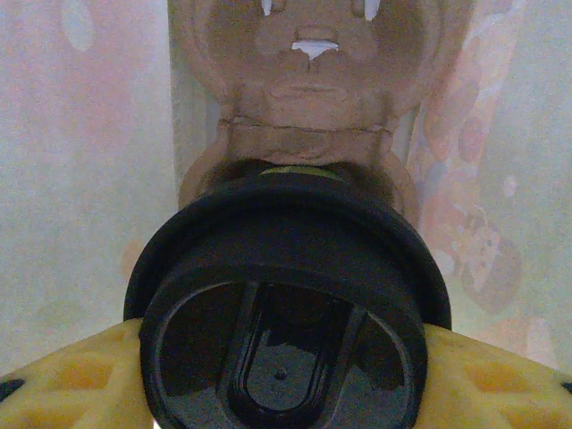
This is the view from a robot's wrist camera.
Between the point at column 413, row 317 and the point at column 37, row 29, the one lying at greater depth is the point at column 37, row 29.
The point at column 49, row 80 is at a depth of 151 mm.
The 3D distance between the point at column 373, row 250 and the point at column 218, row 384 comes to 49 mm.
